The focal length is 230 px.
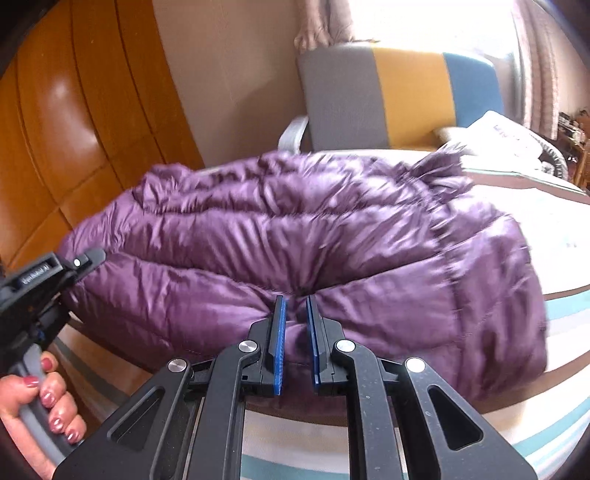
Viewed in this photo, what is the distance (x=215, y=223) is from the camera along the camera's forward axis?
0.178m

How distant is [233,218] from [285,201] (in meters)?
0.045

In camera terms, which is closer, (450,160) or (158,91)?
(450,160)

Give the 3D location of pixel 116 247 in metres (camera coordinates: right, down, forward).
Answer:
(-0.181, 0.001, 0.178)

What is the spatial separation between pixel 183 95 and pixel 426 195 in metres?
1.738

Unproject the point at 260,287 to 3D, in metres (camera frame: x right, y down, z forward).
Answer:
(-0.024, 0.027, 0.151)

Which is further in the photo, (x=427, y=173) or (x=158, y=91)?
(x=158, y=91)

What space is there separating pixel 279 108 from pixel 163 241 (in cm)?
134.7

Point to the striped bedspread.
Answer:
(553, 314)

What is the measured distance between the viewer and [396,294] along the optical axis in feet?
0.393

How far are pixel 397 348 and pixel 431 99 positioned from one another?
1.156m

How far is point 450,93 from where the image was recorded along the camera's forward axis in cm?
71.4

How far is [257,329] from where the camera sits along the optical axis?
3.66 inches

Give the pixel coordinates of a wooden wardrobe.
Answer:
[74,111]

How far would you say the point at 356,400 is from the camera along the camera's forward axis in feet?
0.171

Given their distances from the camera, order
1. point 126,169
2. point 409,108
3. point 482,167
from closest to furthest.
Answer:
point 482,167 < point 409,108 < point 126,169

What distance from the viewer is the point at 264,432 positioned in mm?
110

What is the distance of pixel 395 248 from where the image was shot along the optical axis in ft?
0.454

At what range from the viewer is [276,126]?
4.316 feet
